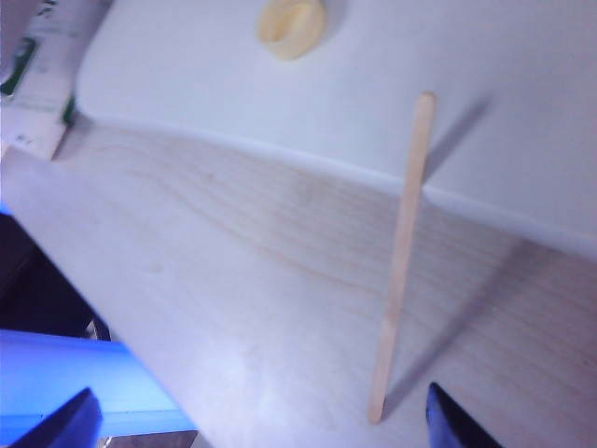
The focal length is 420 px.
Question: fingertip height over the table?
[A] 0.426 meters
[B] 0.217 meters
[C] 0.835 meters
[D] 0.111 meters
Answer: D

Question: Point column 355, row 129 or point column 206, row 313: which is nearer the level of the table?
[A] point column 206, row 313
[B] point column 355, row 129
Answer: A

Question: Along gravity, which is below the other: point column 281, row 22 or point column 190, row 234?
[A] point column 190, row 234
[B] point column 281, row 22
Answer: A

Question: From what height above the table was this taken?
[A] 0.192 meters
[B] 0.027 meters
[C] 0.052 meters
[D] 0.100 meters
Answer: A

